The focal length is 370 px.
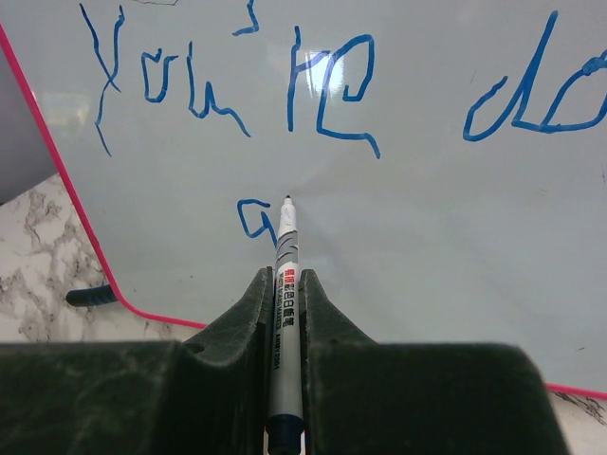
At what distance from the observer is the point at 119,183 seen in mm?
234

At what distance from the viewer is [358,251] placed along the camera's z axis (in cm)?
21.8

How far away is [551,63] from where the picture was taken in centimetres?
14.6

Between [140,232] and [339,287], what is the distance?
14.0cm

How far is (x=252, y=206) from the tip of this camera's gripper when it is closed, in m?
0.08

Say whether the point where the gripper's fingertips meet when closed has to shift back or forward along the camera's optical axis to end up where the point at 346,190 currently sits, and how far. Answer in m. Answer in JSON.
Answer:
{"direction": "forward", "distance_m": 0.049}

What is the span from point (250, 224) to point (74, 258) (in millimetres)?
265

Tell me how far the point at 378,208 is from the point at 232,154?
8.4 cm

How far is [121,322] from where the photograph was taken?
33.7 cm

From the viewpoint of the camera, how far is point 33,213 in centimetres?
43.2

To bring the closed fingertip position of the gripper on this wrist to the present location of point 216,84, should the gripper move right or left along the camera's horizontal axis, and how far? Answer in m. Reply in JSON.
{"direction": "left", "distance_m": 0.039}

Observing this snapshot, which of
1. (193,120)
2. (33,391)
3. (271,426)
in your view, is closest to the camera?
(33,391)

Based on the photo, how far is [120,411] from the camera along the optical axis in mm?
32

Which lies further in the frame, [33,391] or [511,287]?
[511,287]

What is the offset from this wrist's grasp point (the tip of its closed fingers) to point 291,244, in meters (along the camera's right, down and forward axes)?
(-0.001, -0.013, 0.016)

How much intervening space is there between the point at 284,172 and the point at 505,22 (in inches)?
4.66

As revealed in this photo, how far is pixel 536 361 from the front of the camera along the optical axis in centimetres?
23.0

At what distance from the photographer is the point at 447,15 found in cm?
14.6

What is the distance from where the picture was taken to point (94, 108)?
20.8 centimetres

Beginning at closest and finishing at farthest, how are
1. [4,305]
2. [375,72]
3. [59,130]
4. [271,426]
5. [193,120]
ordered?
1. [271,426]
2. [375,72]
3. [193,120]
4. [59,130]
5. [4,305]

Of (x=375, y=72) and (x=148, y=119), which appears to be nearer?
(x=375, y=72)

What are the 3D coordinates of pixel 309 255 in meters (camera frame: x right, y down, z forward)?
(0.002, 0.015, 0.228)

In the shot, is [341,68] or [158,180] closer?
[341,68]

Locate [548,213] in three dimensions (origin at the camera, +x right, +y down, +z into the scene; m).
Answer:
(0.117, -0.008, 0.178)

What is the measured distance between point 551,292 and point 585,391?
0.09 metres

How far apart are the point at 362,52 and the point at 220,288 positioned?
0.18 meters

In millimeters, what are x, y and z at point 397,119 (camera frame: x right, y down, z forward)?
(42, -51, 173)
